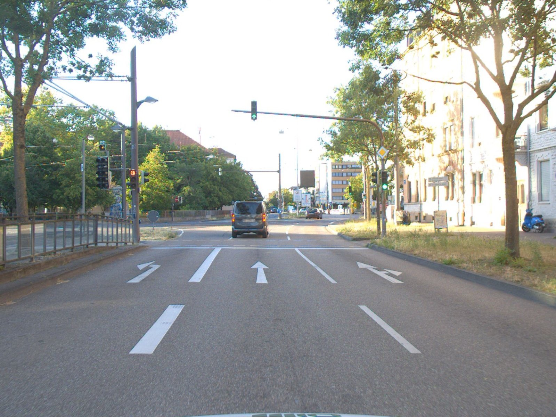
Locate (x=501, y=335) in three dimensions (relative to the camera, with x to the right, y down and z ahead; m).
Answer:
(2.77, 1.50, 7.01)

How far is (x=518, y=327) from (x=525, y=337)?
0.57 meters

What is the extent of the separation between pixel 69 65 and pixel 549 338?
14093mm

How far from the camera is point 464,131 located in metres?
39.5

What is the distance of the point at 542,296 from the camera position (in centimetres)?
981

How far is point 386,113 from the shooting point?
89.0ft

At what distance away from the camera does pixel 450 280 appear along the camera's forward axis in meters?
12.5

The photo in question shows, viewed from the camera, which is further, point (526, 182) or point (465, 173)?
point (465, 173)

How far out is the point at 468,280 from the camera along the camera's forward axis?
41.6 feet

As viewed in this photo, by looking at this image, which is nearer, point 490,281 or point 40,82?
point 490,281

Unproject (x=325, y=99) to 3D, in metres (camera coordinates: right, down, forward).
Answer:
(3.61, -8.03, 43.26)

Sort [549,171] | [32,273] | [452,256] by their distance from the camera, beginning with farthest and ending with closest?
[549,171] > [452,256] > [32,273]

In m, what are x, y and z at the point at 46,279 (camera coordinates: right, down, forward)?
(-4.61, 1.35, 11.11)

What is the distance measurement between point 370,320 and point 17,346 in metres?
4.56

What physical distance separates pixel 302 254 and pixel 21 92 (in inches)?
401

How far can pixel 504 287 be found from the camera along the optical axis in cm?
1121

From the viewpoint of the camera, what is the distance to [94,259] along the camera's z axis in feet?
50.8

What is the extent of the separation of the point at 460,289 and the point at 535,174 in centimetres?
2162

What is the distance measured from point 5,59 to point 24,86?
69 centimetres

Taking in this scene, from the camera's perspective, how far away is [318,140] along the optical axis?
29289 millimetres

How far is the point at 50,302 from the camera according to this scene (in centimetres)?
927

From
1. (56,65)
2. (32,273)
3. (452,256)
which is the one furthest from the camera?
(56,65)
